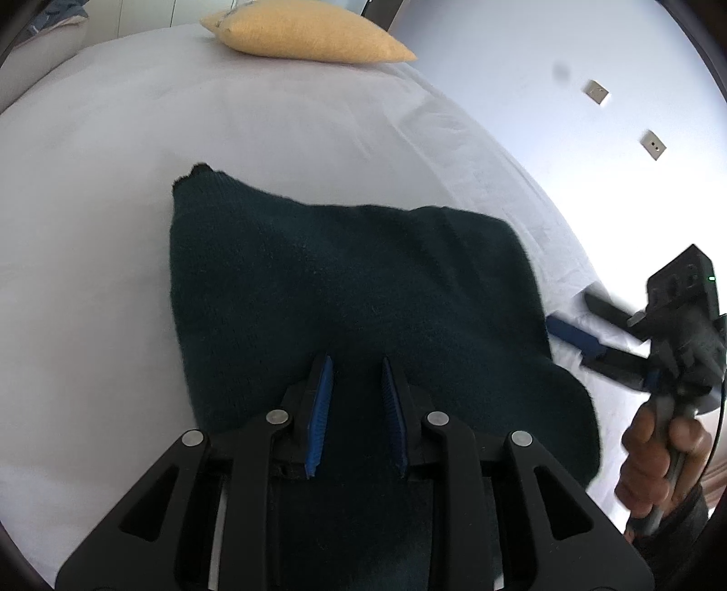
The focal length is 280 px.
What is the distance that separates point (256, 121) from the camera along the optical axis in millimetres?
199

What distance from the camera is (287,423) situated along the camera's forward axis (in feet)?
0.27

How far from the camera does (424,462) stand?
2.67 inches

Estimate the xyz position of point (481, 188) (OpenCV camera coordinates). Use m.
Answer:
(0.136, -0.114, 0.269)

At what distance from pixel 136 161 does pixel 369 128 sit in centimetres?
21.6

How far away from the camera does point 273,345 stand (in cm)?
11.9

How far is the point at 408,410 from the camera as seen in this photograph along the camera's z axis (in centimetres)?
9.0

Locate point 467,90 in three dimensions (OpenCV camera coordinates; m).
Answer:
(0.698, -1.276, 1.325)

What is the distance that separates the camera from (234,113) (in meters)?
0.20

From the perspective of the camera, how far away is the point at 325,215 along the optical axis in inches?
6.50

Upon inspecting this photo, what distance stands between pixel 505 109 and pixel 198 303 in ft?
5.82

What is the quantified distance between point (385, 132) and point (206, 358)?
26.3cm

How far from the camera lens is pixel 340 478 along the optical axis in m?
0.10

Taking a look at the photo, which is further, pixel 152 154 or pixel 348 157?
pixel 348 157

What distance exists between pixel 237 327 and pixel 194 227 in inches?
2.31

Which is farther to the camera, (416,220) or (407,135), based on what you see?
(407,135)

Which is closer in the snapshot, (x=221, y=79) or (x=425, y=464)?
(x=425, y=464)
